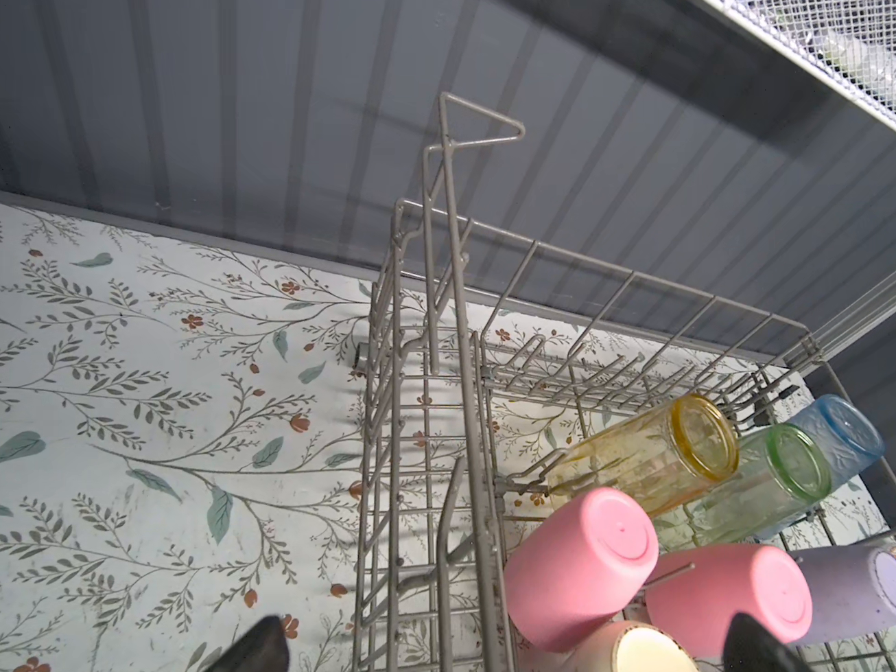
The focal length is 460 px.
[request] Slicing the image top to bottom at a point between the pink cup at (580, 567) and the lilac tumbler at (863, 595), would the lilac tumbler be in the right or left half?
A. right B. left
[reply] A.
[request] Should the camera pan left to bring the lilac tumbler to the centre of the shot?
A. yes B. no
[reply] B.
